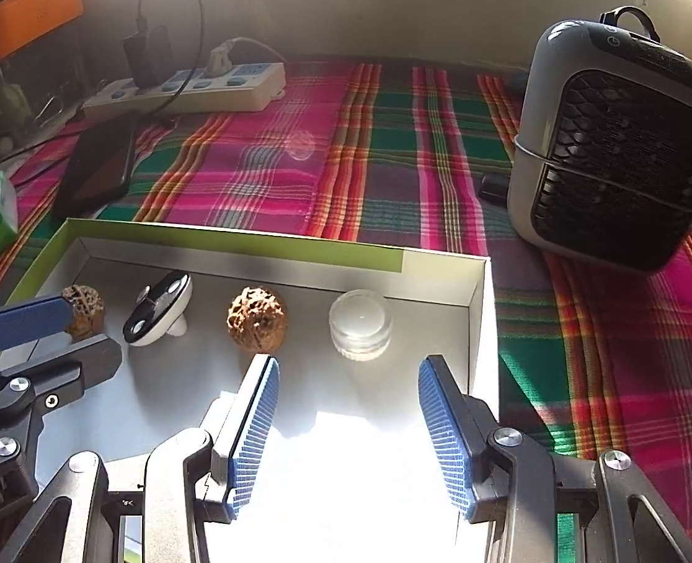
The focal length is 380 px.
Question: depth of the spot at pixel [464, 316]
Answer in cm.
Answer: About 17.7 cm.

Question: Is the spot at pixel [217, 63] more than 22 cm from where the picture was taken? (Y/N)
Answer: Y.

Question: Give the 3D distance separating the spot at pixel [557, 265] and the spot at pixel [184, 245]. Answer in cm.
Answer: Somewhere around 20.8 cm.

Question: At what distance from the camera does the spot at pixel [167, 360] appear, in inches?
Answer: It's 6.6 in away.

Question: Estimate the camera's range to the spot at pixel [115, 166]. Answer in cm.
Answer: About 27.1 cm.

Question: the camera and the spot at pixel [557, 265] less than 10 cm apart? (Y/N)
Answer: N.

